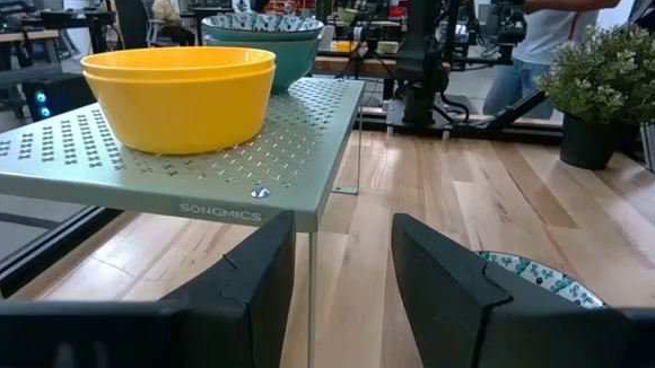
Input: If the image were mistakenly rotated a full 360 degrees, which side of centre would the patterned bowl located at (539,273) land on, right or left?
Output: right
Input: Want the patterned bowl located at (539,273) farther from the image centre? Push it from which side, left or right?
Output: left
